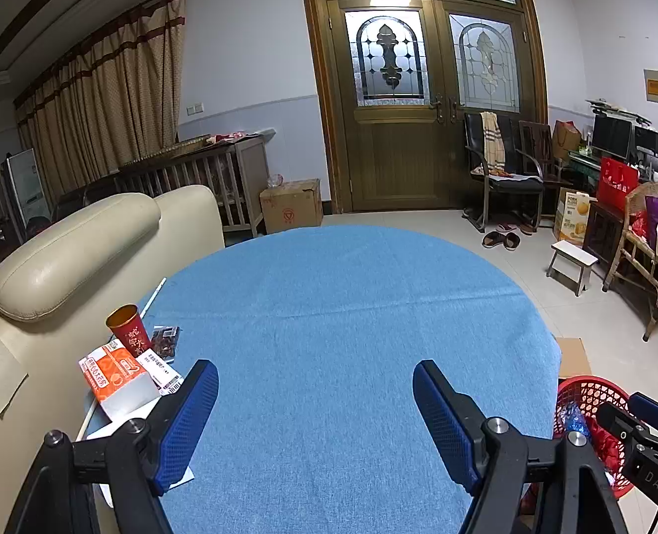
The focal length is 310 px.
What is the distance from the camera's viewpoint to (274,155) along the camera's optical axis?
2.60m

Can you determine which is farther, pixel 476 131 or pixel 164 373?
pixel 476 131

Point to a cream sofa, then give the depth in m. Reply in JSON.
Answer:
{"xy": [66, 261], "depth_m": 0.411}

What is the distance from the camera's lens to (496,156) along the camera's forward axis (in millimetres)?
2250

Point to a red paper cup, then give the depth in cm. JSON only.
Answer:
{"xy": [128, 329], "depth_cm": 42.4}

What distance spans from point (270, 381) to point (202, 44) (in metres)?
2.99

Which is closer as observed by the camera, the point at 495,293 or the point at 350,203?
the point at 495,293

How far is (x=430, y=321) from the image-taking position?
0.48 m

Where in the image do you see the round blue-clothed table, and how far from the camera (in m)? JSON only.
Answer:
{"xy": [339, 341], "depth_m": 0.464}

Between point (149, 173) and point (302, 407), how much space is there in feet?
7.76

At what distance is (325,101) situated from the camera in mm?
2339

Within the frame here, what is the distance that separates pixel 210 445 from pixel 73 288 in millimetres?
402

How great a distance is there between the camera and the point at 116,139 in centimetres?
239.4

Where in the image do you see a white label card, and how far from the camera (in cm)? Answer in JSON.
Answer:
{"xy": [163, 374], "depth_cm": 39.6}

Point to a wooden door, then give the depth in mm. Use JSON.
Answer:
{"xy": [418, 113], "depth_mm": 2365}

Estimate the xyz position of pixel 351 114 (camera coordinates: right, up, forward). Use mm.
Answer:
(207, 1338, 2426)

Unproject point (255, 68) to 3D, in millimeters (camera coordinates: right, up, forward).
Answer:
(-618, 1764, 2210)

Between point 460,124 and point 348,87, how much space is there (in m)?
1.05

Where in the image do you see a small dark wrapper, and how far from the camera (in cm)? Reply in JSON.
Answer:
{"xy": [165, 339], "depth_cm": 48.2}

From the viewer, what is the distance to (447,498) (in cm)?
22.5

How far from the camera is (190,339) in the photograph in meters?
0.50

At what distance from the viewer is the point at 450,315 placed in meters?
0.49

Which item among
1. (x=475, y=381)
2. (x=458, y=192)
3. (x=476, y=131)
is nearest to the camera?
(x=475, y=381)
